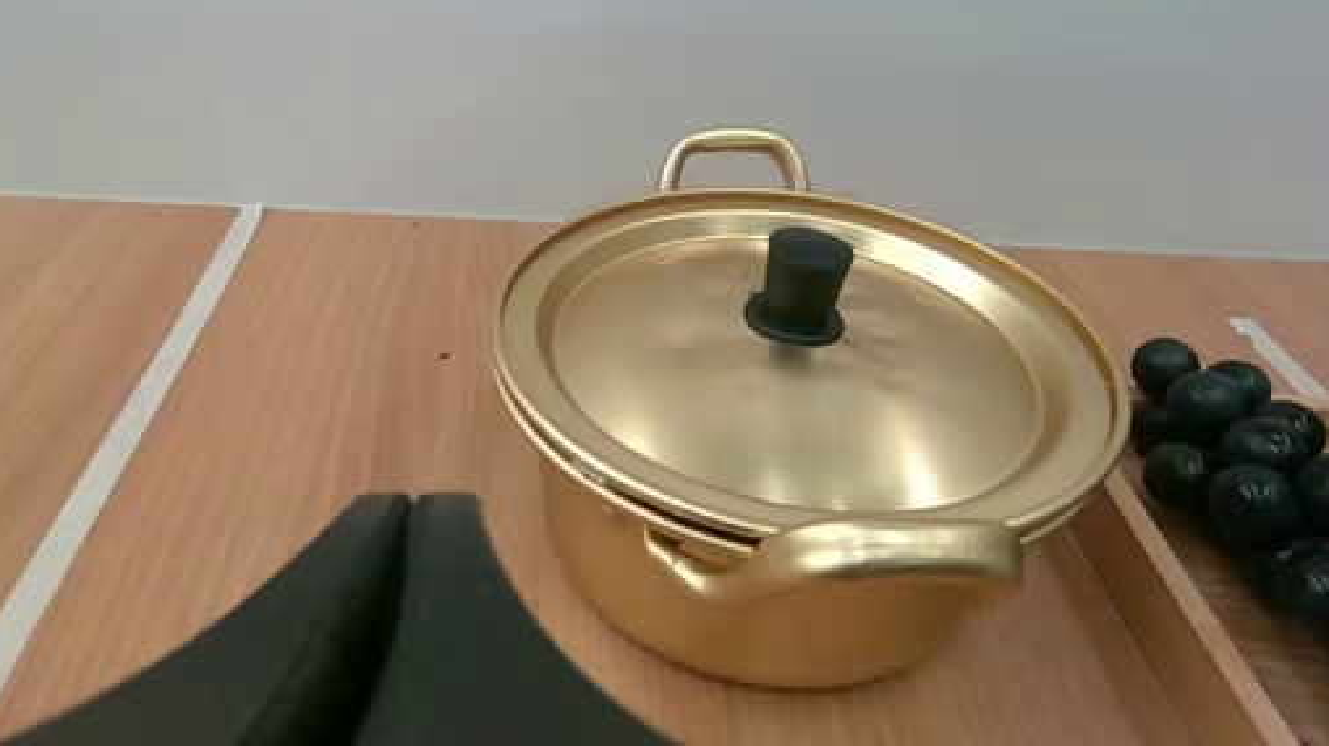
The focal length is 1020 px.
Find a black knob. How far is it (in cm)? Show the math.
Position in the image: (793, 307)
Edges: (792, 340), (805, 229)
Size in pixels = sqrt((805 - 792)^2 + (340 - 229)^2) = 112 px
True size: about 3.1 cm
Depth = focal length * true size / size in pixels = 1020 * 3.1 / 112 = 28.2 cm
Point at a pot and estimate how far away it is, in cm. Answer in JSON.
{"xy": [807, 409], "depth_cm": 25.4}
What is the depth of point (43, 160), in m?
0.489
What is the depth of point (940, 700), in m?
0.270
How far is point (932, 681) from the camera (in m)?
0.275
